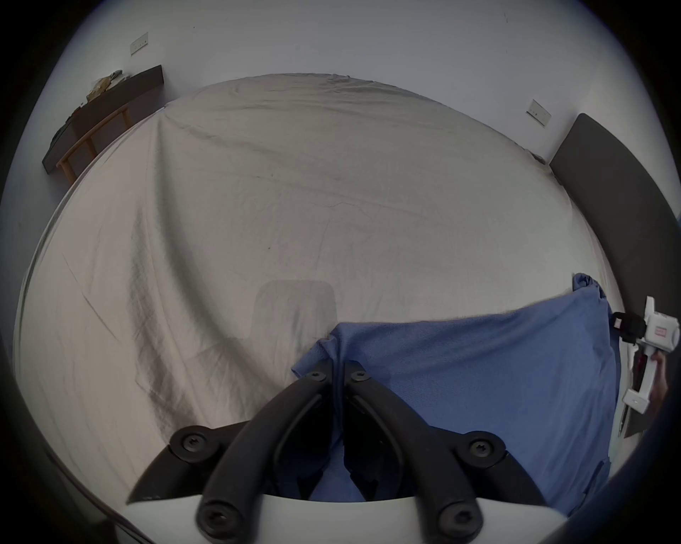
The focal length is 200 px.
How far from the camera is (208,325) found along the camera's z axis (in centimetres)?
10.5

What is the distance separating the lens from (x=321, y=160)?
203 mm

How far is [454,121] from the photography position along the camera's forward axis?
0.452m

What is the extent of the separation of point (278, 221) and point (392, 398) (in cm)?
14.2

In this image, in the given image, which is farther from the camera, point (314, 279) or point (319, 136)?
point (319, 136)

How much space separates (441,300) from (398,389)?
2.75 inches

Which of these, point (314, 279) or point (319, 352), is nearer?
point (319, 352)

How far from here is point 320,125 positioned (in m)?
0.261

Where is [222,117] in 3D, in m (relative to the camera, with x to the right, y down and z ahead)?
(-0.232, -0.306, 0.273)

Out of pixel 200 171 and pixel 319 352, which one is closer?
pixel 319 352

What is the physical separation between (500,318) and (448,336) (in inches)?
2.45

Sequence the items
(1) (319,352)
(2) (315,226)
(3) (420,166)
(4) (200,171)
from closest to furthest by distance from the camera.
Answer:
(1) (319,352), (2) (315,226), (4) (200,171), (3) (420,166)

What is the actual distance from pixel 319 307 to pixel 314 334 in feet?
0.056

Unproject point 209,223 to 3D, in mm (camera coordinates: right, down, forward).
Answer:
(-110, -42, 144)

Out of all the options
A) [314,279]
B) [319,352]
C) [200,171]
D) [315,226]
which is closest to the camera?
[319,352]

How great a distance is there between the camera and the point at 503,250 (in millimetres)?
176

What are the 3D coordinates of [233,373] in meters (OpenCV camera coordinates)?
(-0.061, 0.057, 0.095)

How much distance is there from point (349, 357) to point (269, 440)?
0.073 metres

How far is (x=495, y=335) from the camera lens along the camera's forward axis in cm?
13.6

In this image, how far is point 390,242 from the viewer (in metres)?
0.156

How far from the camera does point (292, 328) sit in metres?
0.114

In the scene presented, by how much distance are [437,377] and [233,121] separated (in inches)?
17.85

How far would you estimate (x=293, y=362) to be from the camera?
0.345 feet
